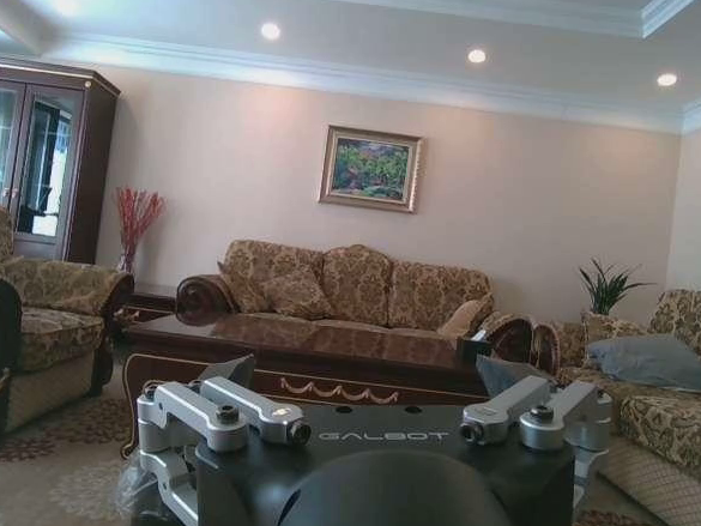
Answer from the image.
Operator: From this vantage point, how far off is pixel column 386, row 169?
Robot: I'd estimate 391cm.
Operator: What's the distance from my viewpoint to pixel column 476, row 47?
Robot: It's about 335cm away.
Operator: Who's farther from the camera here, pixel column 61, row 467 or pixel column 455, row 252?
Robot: Pixel column 455, row 252 sits farther back.
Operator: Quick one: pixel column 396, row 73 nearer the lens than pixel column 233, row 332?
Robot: Nope
